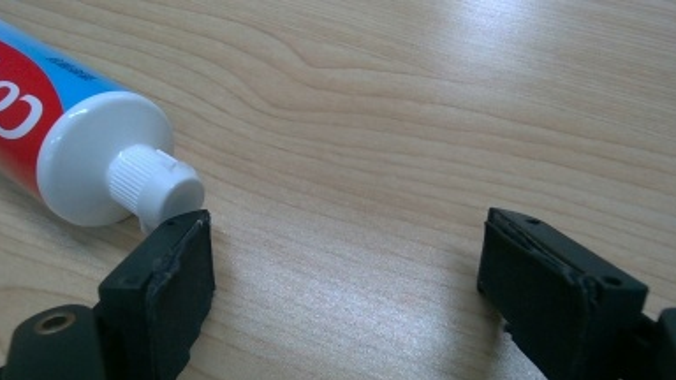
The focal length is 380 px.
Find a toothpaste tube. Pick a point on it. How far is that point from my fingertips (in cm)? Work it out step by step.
Where the fingertips would meet: pixel (342, 233), depth ≈ 11.2 cm
Toothpaste tube: pixel (73, 136), depth ≈ 8.7 cm
Forward = object depth - fingertip depth = 8.7 - 11.2 = -2.5 cm
Right of the fingertips ≈ -6.4 cm
Down from the fingertips ≈ -2.4 cm
Total distance = √(forward² + right² + down²) = √((-2.5)² + (-6.4)² + (-2.4)²) = 7.3 cm
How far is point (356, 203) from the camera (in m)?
0.120
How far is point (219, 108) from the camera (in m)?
0.140
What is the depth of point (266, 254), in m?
0.113
